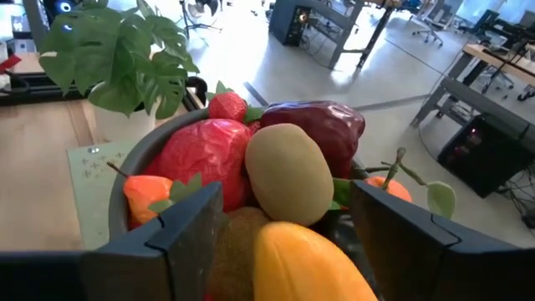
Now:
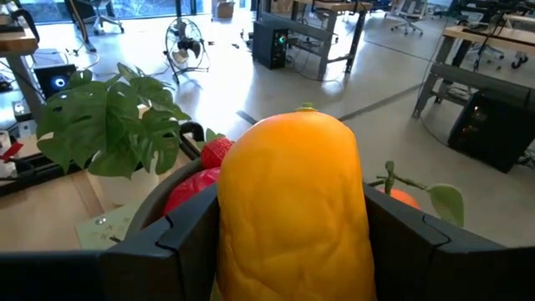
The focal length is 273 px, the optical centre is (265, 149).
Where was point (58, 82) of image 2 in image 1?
[63, 6]
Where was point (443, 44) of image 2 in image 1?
[459, 60]
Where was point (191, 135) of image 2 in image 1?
[194, 90]
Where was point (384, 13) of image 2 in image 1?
[410, 15]
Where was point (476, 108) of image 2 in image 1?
[473, 130]
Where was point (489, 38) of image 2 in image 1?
[506, 64]
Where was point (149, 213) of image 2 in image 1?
[148, 149]
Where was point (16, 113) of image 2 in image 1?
[14, 29]
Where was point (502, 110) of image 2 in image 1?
[497, 138]
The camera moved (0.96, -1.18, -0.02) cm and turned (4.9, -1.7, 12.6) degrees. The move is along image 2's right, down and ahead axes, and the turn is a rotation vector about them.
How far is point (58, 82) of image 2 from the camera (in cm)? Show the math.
Match in image 1: (63, 6)
Lens distortion: small
Corrected for the turn = (63, 6) rotated by (-4.9, 1.7, -12.6) degrees = (59, 80)
Parallax in y = 80 − 82 = -2 px, too small to triangulate
Depth by eye ≈ 186.3 cm
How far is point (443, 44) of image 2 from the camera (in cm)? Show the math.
Match in image 1: (459, 60)
Lens distortion: small
Corrected for the turn = (459, 60) rotated by (-4.9, 1.7, -12.6) degrees = (444, 43)
Parallax in x = 444 − 443 = 1 px, too small to triangulate
Depth by eye ≈ 246.7 cm
